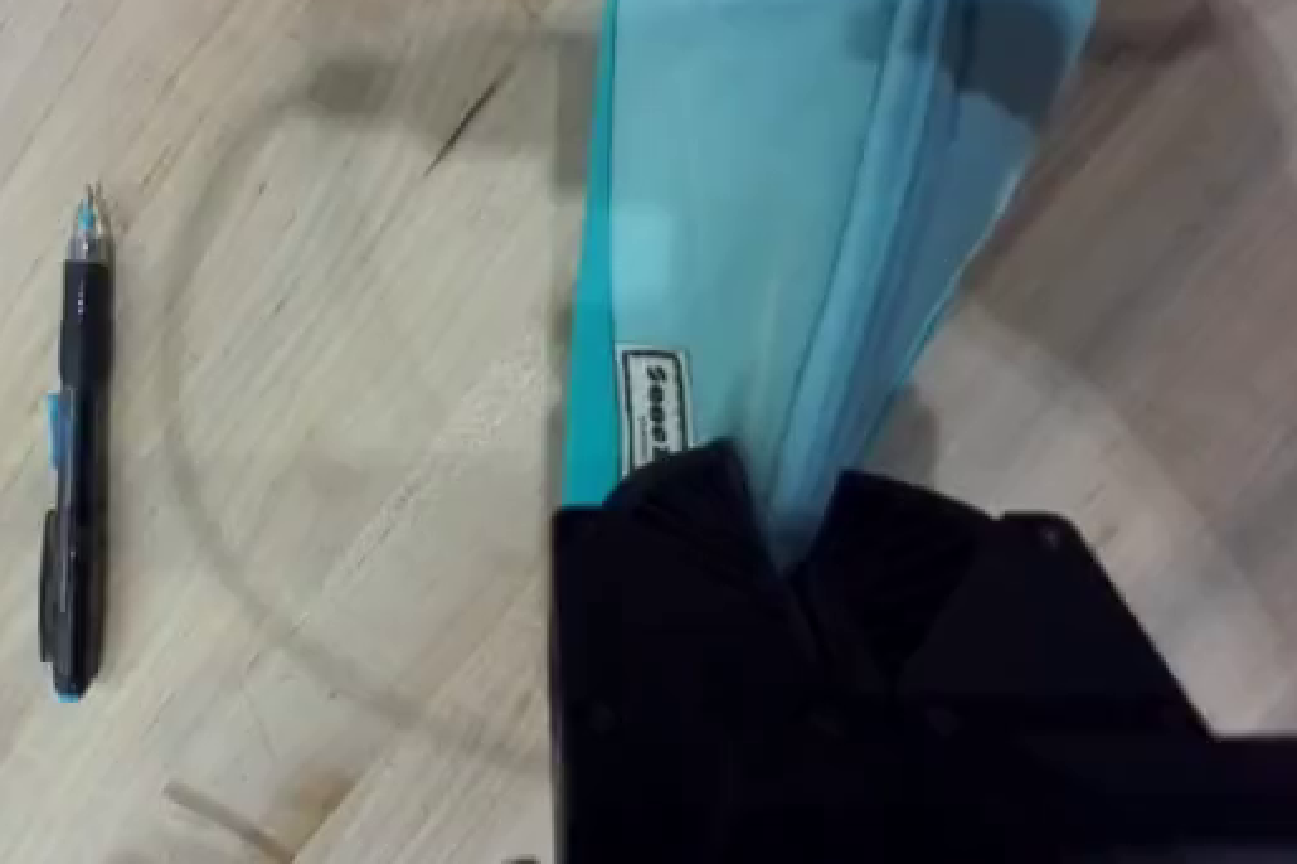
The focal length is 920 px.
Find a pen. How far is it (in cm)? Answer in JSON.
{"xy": [74, 522], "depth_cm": 26.2}
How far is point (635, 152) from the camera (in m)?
0.22
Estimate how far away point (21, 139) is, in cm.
25.3
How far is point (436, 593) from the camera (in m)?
0.27
